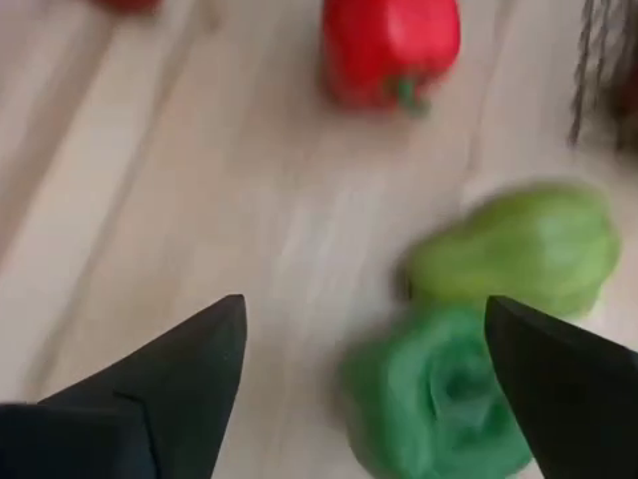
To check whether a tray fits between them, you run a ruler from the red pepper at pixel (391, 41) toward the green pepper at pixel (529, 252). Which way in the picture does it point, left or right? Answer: right
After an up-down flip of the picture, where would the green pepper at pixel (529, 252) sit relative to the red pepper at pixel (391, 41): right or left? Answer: right
